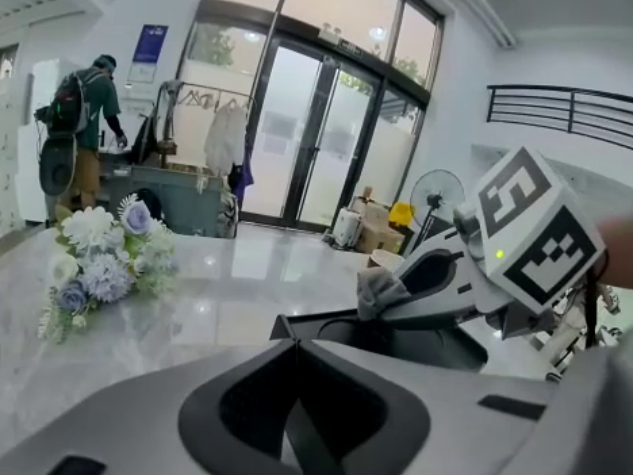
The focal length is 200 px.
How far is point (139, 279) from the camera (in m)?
0.23
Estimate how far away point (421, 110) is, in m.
2.78
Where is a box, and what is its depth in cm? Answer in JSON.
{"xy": [373, 234], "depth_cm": 248.7}
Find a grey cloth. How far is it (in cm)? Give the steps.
Pixel: (380, 290)
Opposite edges: (358, 300), (396, 276)
Span in the image = sqrt((396 - 358)^2 + (300 - 276)^2) = 45 px
Actual span: about 4.5 cm
Distance from the camera = focal length * actual span / span in the image = 200 * 4.5 / 45 = 20.0 cm
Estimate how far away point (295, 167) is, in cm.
268.2
